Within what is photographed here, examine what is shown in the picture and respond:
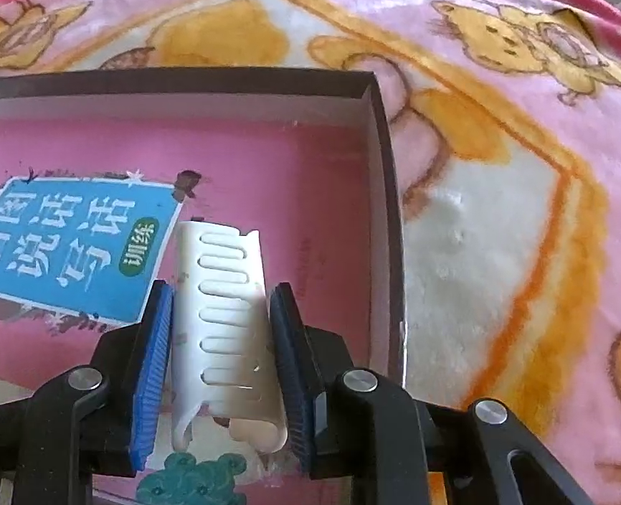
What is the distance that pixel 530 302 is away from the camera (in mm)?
186

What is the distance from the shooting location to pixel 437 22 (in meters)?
0.367

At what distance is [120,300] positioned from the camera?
18.1 cm

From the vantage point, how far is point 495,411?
74 millimetres

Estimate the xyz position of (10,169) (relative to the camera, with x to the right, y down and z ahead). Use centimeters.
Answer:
(-19.1, -4.9, 23.2)

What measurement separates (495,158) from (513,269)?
81mm

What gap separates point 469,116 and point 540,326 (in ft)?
0.507

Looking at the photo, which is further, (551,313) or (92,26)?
(92,26)

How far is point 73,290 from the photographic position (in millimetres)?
182

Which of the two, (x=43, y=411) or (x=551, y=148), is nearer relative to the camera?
(x=43, y=411)

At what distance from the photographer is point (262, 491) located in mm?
138

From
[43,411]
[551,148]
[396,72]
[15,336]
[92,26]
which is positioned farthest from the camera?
[92,26]

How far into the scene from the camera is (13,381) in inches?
5.97

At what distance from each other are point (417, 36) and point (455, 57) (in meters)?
0.043

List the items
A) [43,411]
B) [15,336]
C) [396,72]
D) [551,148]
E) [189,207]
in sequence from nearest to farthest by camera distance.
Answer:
1. [43,411]
2. [15,336]
3. [189,207]
4. [551,148]
5. [396,72]

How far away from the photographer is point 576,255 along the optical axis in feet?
0.663

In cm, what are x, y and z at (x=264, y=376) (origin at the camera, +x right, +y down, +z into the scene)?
(-1.0, 3.0, 10.5)

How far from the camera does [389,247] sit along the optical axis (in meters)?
0.170

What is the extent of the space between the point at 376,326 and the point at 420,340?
0.023 m

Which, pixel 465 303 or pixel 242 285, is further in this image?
pixel 465 303

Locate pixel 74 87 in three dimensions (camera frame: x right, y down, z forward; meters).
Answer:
(-0.155, -0.108, 0.247)

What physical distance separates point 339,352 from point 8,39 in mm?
498

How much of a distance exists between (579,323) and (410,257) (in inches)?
3.60
